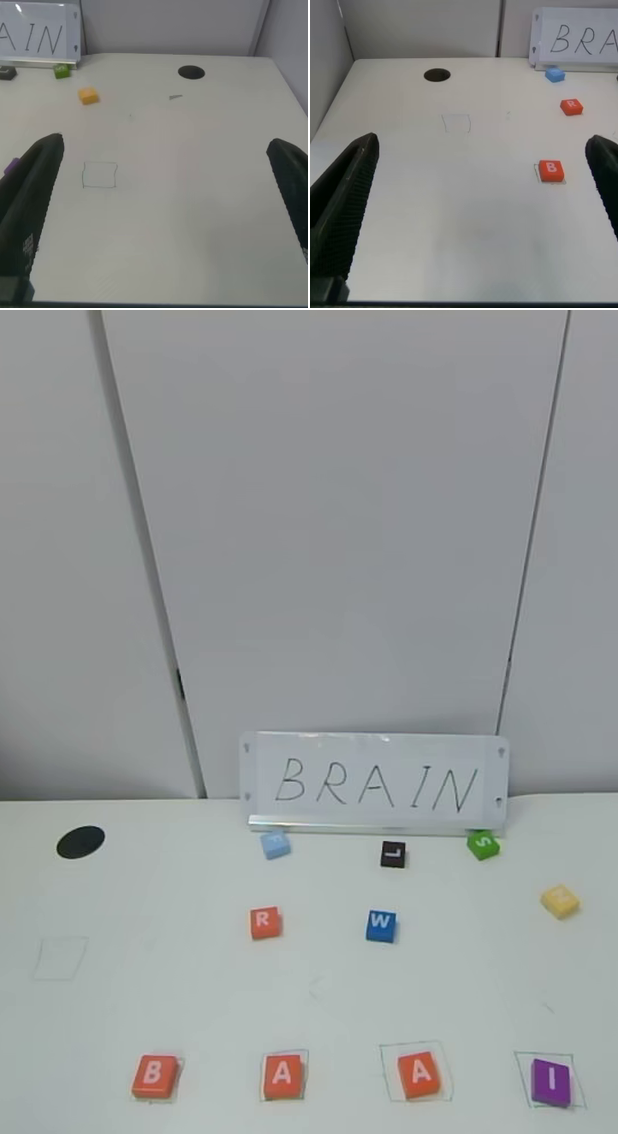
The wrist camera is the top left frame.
<question>What's the actual width across the empty drawn square at pixel x=99, y=174? In cm, please.</question>
<answer>4.7 cm.</answer>
